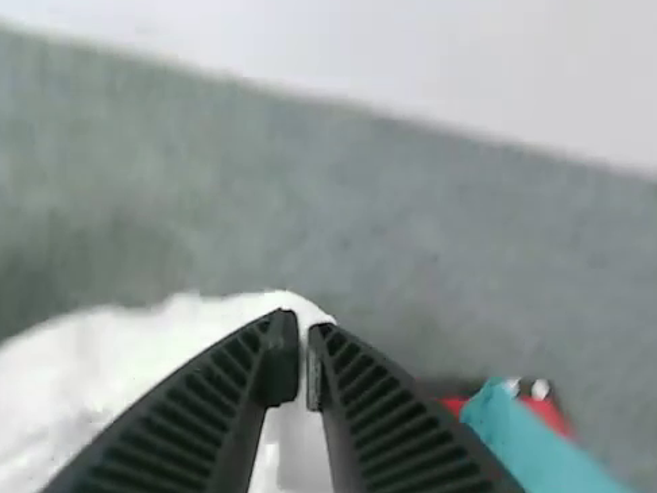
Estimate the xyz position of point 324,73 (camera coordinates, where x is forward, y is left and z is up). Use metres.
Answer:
(0.525, 0.004, 0.150)

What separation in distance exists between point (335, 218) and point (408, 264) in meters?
0.067

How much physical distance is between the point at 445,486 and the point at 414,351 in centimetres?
35.2

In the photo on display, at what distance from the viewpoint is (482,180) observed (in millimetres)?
543

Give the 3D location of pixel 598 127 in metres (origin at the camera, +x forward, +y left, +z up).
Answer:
(0.559, -0.251, 0.110)

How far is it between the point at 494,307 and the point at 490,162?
6.07 inches

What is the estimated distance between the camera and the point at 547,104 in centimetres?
54.0

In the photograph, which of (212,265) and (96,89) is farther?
(96,89)

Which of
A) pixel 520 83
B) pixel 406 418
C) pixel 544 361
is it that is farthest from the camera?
pixel 520 83

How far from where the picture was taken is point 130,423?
94 millimetres

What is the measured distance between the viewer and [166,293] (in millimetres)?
407

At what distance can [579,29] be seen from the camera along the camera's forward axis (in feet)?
1.558

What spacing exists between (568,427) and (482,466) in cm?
37.8

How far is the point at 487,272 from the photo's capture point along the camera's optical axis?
0.488 meters

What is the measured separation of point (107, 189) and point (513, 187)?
1.132 ft

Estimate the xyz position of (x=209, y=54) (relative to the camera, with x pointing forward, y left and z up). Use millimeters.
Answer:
(515, 101, 163)

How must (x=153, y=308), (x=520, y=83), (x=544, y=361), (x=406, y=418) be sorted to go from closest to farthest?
(x=406, y=418), (x=153, y=308), (x=544, y=361), (x=520, y=83)

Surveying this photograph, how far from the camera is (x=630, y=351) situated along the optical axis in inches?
18.99

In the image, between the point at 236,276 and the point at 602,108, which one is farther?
the point at 602,108

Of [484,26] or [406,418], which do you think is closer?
[406,418]

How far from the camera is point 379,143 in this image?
534mm

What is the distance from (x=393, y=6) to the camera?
46.9 centimetres
